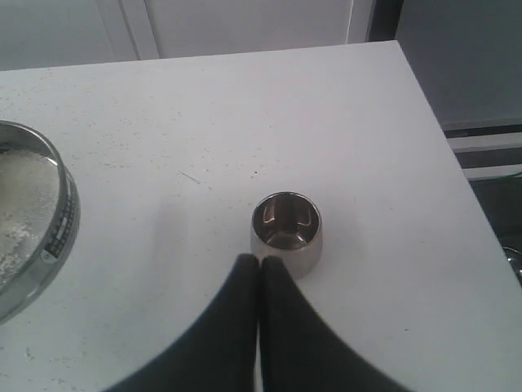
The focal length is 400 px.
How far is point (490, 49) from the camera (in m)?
0.918
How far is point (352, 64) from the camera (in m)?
0.653
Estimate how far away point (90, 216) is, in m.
0.494
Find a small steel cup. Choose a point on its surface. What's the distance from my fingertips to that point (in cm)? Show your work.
Where the fingertips would meet: at (258, 284), depth ≈ 12.0 cm
Small steel cup: at (287, 226), depth ≈ 44.1 cm
Forward = object depth − fingertip depth = 44.1 − 12.0 = 32.1 cm
Right of the fingertips ≈ 3.1 cm
Down from the fingertips ≈ 2.2 cm
Straight-line distance = √(forward² + right² + down²) = √(32.1² + 3.1² + 2.2²) = 32.3 cm
